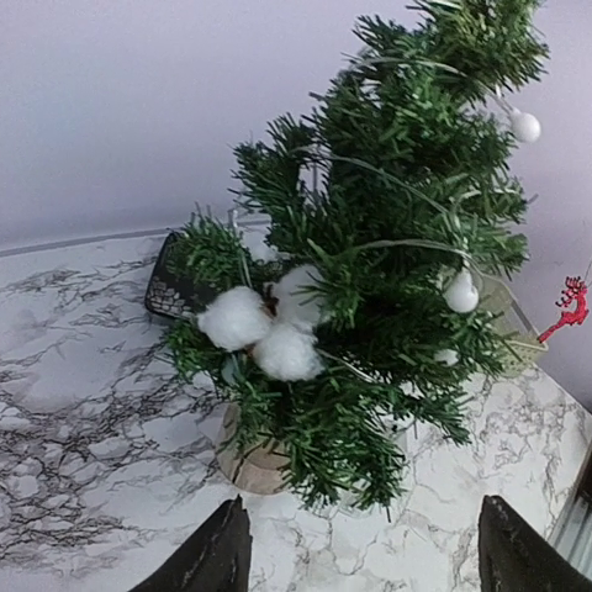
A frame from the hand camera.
[request] Should the gripper head left in the camera's view if it wants to get sideways closer to the white cotton ball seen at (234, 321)?
[reply] yes
[request] If a crop mistakenly cut the red reindeer out of the photo, which half was kept, right or left?
[reply] left
[request] If depth keying removed only the more distant of the white cotton ball and the red reindeer, would the red reindeer stay in the picture?
[reply] no
[request] If x runs from the photo's left edge rightward, is the white cotton ball's x minus the red reindeer's x positive?
[reply] no
[request] With two side-by-side cameras at this spot, which would have the smaller pixel offset between views: the red reindeer or the white cotton ball?
[reply] the red reindeer
